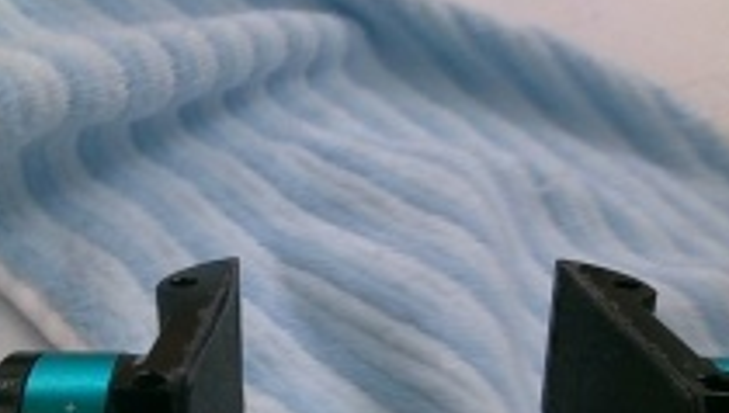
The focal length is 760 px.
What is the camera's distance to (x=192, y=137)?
221 mm

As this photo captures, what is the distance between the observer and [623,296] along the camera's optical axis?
9.6cm

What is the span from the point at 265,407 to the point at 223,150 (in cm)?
8.7

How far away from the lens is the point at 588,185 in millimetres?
267

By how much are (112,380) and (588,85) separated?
24.0cm

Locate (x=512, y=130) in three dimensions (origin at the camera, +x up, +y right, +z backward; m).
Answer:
(0.027, 0.052, -0.276)

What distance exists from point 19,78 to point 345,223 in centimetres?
9.1

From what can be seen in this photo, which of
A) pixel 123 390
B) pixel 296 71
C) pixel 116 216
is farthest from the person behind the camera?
pixel 296 71

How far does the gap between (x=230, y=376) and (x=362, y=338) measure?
3.77 inches

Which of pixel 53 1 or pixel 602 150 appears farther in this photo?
pixel 602 150

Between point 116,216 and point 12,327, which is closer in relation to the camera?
point 12,327

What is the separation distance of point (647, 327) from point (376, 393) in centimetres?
9.7

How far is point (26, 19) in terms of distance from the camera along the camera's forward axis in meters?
0.207

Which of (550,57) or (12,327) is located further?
(550,57)

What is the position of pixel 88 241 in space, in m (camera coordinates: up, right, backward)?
(-0.009, -0.070, -0.187)

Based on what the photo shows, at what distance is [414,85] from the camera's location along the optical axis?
27.7 centimetres

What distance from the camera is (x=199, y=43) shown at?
219 millimetres

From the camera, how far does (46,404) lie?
74 millimetres

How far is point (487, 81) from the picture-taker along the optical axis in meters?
0.278

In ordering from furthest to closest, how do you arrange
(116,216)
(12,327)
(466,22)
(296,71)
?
(466,22), (296,71), (116,216), (12,327)

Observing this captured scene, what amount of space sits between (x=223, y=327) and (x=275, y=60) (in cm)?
16.5

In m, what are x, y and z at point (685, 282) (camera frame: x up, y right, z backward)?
(-0.024, 0.099, -0.238)

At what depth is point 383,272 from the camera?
0.633 ft
